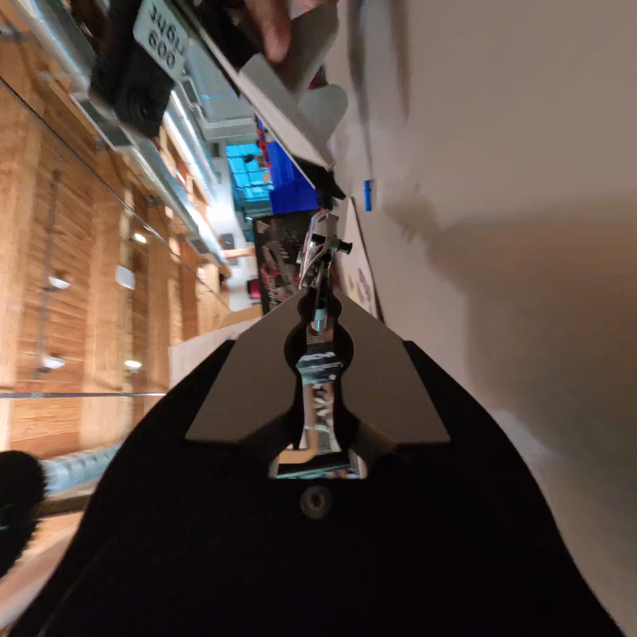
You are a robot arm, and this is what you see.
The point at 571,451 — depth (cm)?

Roughly 8 cm.

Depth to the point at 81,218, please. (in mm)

Looks like 3476 mm.

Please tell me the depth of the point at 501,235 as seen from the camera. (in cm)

About 9 cm from the camera.

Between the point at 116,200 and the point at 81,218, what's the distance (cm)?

Around 53 cm.

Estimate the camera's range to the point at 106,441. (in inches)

The camera is 120 in from the point at 106,441.

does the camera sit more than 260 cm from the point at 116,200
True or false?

true

